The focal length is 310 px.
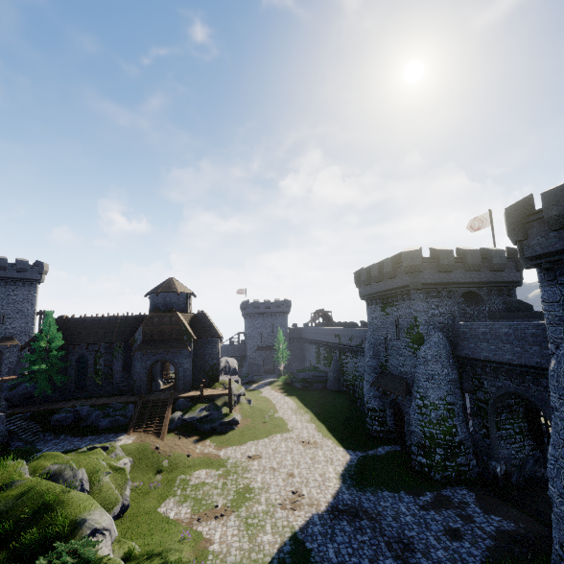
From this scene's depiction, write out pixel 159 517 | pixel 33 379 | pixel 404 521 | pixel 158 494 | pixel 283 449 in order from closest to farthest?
1. pixel 404 521
2. pixel 159 517
3. pixel 158 494
4. pixel 283 449
5. pixel 33 379

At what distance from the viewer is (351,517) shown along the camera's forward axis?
1791 cm

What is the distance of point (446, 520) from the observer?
17532 mm

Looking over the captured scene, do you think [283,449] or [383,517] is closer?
[383,517]

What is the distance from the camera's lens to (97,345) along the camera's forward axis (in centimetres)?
3725

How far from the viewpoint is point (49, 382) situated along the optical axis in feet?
110

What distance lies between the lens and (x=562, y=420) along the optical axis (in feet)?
44.1

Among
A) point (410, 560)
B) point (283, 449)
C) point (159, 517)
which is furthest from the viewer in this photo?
point (283, 449)

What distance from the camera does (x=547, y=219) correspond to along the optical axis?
44.3 ft

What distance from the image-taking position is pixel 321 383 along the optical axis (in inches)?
2115

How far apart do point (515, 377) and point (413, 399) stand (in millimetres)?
7708

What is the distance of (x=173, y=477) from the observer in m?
23.6

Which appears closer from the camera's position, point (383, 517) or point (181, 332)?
point (383, 517)

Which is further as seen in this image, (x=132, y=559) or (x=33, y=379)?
(x=33, y=379)

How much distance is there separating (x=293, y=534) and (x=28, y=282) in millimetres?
53245

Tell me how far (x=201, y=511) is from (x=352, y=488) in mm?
9958

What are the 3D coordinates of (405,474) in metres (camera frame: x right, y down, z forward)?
(9.27, 14.45, 22.89)

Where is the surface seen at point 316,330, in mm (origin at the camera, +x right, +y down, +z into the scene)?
(7159, 10168, 63648)

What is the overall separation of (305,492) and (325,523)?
3388mm

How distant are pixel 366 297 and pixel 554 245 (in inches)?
787

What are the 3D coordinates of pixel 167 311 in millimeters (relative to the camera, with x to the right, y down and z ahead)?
(-14501, 3783, 39489)

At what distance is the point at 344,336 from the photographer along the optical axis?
47792 mm

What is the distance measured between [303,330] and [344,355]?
25468 mm
